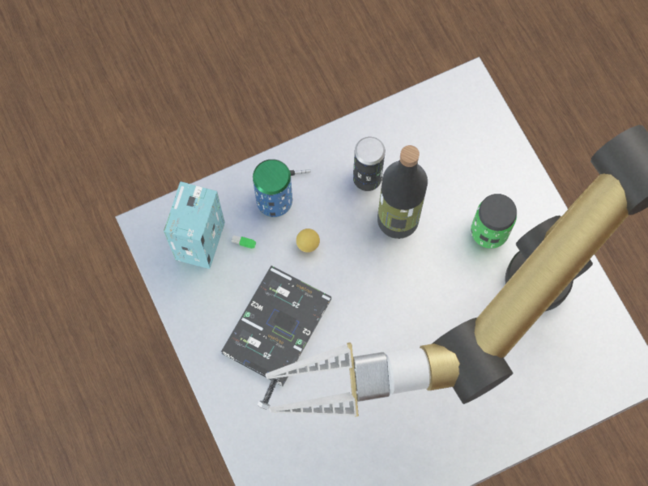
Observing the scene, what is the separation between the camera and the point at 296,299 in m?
1.985

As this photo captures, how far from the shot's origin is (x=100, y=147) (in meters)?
2.942

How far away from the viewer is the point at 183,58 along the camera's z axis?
119.01 inches

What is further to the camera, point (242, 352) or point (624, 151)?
point (242, 352)

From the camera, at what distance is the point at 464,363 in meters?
1.631

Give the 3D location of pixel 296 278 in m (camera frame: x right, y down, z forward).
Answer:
(-0.049, 0.062, 1.997)

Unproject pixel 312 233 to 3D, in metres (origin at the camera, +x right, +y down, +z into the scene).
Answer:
(-0.021, -0.016, 1.998)

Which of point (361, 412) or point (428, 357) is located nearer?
point (428, 357)

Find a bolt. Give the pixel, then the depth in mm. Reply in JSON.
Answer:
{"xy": [268, 394], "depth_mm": 1613}

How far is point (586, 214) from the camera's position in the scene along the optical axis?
1608 mm

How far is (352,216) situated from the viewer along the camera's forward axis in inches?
80.76

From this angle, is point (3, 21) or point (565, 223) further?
point (3, 21)

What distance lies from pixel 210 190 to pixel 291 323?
274 mm

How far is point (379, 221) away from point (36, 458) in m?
1.165

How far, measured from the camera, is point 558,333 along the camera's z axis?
1.982 m

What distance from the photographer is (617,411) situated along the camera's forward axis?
1938 mm

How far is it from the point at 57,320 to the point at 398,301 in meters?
1.124

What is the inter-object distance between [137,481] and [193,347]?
82.1 cm
